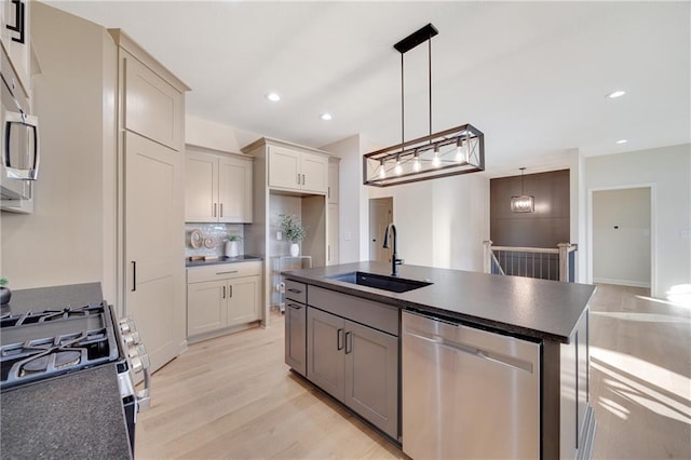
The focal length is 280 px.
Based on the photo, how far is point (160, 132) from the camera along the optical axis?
2516 millimetres

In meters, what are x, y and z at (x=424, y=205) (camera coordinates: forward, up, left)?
(5.45, 0.47, -1.52)

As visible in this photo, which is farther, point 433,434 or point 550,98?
point 550,98

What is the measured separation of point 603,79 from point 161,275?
14.7 ft

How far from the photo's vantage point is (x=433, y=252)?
5.44 m

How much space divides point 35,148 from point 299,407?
2.04 m

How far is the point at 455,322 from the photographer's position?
132cm

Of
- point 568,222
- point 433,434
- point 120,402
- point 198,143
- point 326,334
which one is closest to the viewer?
point 120,402

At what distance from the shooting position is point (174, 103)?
2.68 meters

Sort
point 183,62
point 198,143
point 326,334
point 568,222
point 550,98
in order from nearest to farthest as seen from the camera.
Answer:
point 326,334 < point 183,62 < point 550,98 < point 198,143 < point 568,222

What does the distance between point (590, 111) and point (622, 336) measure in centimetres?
270

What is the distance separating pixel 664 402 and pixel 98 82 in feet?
15.3

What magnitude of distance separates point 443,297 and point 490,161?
5347 millimetres

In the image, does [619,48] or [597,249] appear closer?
[619,48]

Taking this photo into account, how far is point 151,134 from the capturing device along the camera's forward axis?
95.4 inches

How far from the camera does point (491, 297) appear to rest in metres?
1.55

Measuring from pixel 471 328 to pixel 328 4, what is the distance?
6.82ft

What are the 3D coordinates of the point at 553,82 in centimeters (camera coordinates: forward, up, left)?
(277, 144, -203)

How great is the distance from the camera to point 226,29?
205cm

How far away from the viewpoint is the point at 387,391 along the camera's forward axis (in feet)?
5.38

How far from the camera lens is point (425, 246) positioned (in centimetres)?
545

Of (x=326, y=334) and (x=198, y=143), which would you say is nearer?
(x=326, y=334)

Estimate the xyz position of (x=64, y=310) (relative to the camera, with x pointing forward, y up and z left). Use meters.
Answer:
(1.20, -0.34, 1.18)
